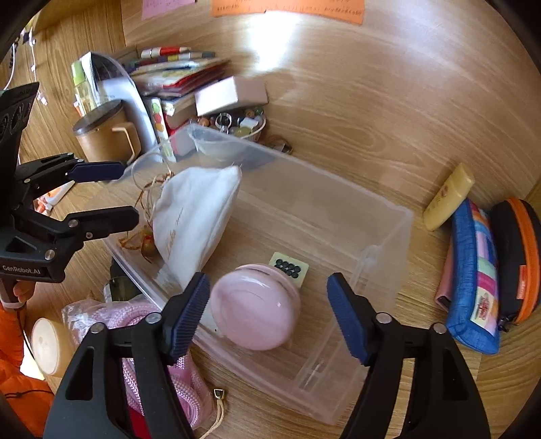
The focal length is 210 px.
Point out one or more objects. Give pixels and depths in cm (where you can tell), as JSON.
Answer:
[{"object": "pink round case", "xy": [257, 307], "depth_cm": 12.6}, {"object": "small gourd charm", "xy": [148, 248], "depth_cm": 19.2}, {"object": "mahjong tile", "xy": [289, 268]}, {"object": "white drawstring pouch", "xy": [196, 220], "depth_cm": 16.1}, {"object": "clear plastic bin", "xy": [389, 216]}, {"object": "yellow tube", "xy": [449, 199]}]

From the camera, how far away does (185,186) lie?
0.577 ft

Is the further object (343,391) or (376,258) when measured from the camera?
(376,258)

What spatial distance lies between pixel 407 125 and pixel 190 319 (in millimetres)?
288

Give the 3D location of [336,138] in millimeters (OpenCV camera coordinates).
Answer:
(97, -120, 263)

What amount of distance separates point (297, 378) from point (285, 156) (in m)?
0.196

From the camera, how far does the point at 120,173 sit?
0.529 feet

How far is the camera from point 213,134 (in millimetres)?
213

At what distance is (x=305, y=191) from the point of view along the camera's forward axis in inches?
7.87

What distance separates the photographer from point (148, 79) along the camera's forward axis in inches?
7.52

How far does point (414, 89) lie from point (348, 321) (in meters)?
0.251

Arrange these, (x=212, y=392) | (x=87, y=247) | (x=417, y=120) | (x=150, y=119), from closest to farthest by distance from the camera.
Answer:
(x=212, y=392) < (x=417, y=120) < (x=87, y=247) < (x=150, y=119)

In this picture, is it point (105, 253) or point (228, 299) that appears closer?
point (228, 299)

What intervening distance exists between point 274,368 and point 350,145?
0.915 feet

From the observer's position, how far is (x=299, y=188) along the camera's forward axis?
0.202 meters

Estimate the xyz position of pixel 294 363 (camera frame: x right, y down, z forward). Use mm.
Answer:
(23, 117, 148)

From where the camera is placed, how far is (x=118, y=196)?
9.99 inches

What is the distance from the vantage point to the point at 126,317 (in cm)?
10.8
